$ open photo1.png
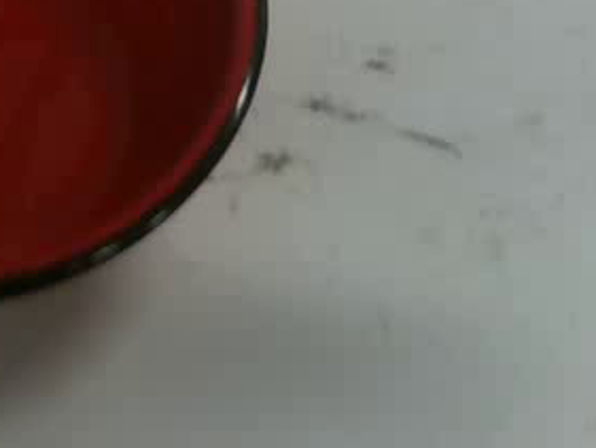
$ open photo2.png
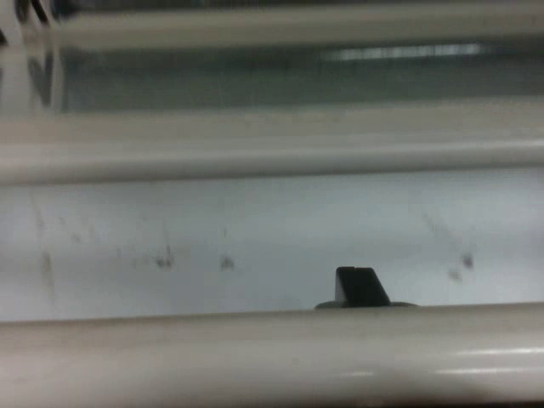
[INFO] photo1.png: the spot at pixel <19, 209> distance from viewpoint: 364mm
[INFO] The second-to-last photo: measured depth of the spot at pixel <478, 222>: 369mm
